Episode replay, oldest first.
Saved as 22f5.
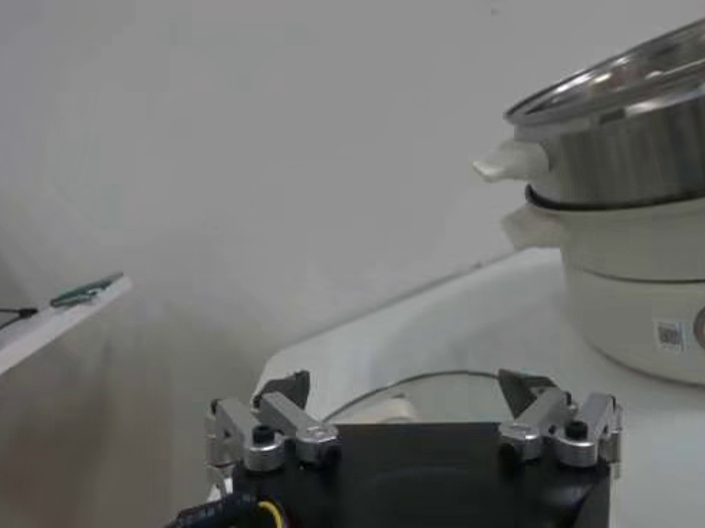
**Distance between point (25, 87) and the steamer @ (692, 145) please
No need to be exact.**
31 inches.

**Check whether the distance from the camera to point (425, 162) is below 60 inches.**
Yep.

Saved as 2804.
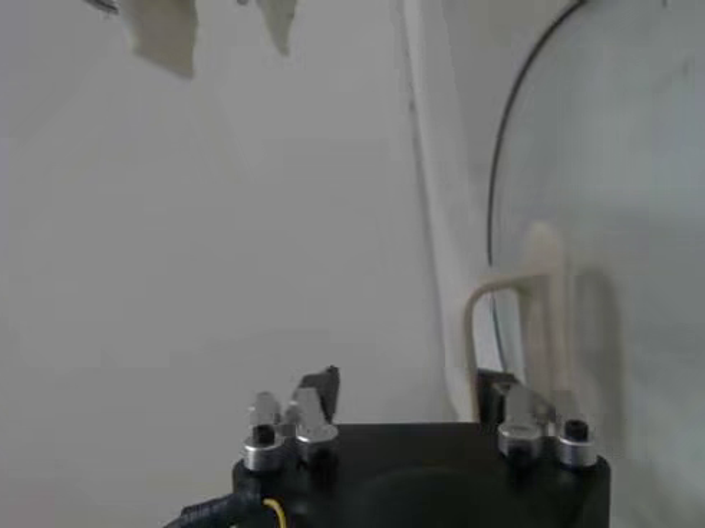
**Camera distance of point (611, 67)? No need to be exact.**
7 inches.

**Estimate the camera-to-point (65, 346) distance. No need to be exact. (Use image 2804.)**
23 inches.

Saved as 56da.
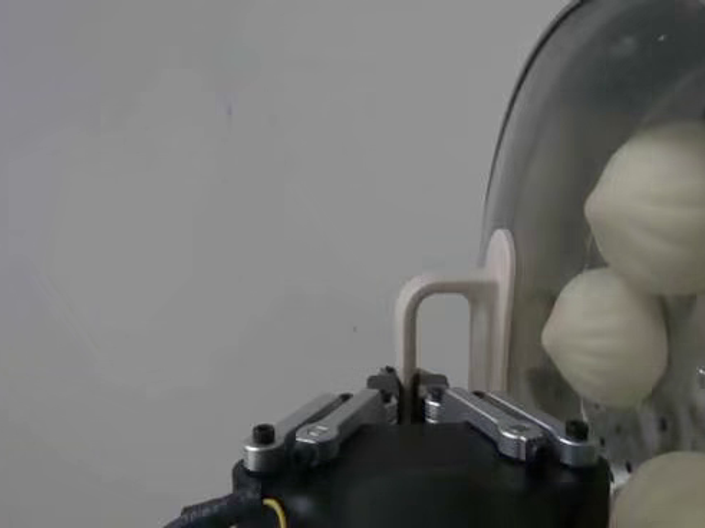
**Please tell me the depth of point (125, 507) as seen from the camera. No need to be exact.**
21 inches.

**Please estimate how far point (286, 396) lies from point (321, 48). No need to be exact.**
15 inches.

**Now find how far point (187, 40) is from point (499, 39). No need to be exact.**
13 inches.

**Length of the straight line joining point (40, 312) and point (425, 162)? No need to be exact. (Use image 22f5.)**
21 inches.

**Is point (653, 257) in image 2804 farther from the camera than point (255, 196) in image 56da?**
Nope.

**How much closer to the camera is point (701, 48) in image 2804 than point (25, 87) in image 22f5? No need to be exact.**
21 inches.

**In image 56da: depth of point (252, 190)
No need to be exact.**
20 inches.

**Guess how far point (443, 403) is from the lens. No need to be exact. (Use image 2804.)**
24 inches.

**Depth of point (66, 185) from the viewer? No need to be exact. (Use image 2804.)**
21 inches.

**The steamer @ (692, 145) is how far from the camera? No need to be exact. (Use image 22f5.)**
10 inches.

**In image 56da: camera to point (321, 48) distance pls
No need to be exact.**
19 inches.

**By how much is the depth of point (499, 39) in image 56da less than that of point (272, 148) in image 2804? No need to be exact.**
3 inches.

